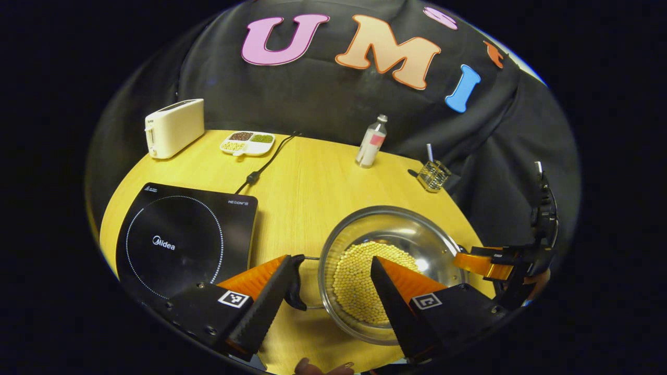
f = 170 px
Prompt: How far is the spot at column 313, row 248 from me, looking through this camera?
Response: 10.2 inches.

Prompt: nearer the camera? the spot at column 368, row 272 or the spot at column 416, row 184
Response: The spot at column 368, row 272.

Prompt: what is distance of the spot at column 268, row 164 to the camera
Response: 16.1 inches.

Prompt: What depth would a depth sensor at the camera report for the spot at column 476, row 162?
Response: 25.9 inches.

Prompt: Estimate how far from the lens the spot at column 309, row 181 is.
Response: 15.7 inches.

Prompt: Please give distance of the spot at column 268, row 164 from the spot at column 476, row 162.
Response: 38.9 inches.

